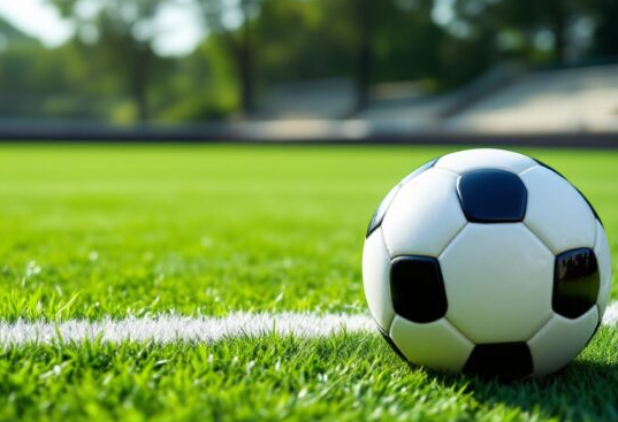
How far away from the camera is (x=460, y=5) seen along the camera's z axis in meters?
47.8

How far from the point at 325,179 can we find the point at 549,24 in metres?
36.4

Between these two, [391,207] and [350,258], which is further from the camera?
[350,258]

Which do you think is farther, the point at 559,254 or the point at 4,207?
the point at 4,207

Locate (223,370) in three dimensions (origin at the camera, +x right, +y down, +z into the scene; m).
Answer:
(-0.24, 0.45, 2.08)

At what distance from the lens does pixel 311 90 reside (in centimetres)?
5278

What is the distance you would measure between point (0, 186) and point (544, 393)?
33.5 ft

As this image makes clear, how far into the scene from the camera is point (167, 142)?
120ft

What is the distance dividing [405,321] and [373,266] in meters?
0.22

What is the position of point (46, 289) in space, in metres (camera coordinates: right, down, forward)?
(-1.15, 0.34, 3.21)

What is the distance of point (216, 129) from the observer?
45.2m

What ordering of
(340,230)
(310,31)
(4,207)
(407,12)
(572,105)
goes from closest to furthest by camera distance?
(340,230) < (4,207) < (572,105) < (407,12) < (310,31)

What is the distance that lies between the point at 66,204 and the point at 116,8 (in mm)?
47670

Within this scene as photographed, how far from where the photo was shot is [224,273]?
3.87 m

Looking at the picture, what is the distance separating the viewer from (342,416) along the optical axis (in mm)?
1746

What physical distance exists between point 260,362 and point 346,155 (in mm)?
23110

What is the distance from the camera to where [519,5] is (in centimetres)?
4468

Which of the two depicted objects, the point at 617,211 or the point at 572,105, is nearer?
the point at 617,211

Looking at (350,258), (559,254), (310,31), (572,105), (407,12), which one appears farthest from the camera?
(310,31)

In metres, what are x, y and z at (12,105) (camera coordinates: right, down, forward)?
(-20.64, -7.36, 50.62)

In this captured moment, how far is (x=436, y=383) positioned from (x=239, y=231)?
3.85 meters

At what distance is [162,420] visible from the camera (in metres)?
1.63

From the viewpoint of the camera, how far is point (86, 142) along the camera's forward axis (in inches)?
1378
